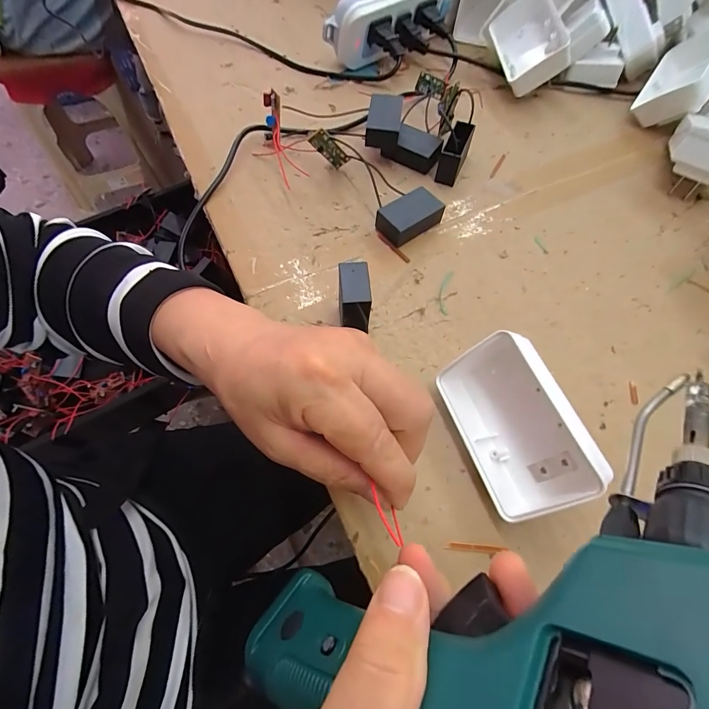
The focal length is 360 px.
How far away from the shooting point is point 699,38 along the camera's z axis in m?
0.354

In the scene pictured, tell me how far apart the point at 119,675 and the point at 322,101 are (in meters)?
0.507

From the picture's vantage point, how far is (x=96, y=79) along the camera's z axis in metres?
1.049

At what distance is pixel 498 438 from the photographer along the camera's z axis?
0.217m

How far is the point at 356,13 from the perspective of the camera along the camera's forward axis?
358 mm

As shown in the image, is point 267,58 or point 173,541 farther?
point 267,58

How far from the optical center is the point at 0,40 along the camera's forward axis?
0.905 metres

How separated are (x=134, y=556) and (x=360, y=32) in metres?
0.532

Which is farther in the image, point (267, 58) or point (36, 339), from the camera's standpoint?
point (267, 58)

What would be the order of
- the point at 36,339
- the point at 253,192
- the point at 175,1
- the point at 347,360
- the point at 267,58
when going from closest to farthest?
the point at 347,360 < the point at 36,339 < the point at 253,192 < the point at 267,58 < the point at 175,1

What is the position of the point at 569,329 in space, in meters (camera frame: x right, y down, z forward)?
(0.153, -0.018, 0.259)

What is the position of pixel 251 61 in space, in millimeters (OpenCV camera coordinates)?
(-116, -331, 411)

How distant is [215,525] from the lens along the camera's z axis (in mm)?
354

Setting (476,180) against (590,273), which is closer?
(590,273)

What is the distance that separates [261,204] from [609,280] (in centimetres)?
28.4

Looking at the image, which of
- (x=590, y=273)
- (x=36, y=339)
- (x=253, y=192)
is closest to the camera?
(x=36, y=339)

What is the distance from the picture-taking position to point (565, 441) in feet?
0.632

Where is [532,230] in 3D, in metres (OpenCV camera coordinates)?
(0.147, -0.103, 0.300)

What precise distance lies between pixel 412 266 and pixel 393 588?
22.0cm

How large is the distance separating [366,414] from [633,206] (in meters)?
0.325

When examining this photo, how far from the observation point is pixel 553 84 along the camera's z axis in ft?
1.290

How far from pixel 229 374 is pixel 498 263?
223 mm

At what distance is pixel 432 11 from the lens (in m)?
0.392
